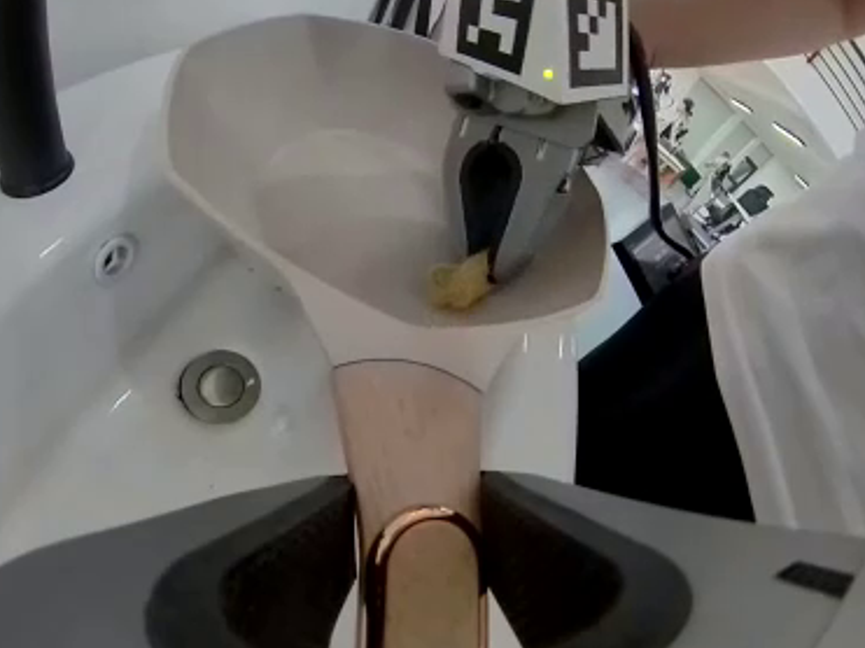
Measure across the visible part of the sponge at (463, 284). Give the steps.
Real size ≈ 4.1 cm
Endpoints: (429, 295), (487, 277)
Apparent size = √((487 - 429)² + (295 - 277)²) = 61 px
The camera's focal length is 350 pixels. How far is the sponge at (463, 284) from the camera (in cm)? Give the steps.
Depth = focal length × real size / apparent size = 350 × 4.1 / 61 = 23.5 cm
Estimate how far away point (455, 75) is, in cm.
18.0
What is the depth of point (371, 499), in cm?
8.8
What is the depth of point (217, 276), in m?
0.28
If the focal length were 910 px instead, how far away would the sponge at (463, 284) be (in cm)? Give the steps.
Depth = focal length × real size / apparent size = 910 × 4.1 / 61 = 61.2 cm
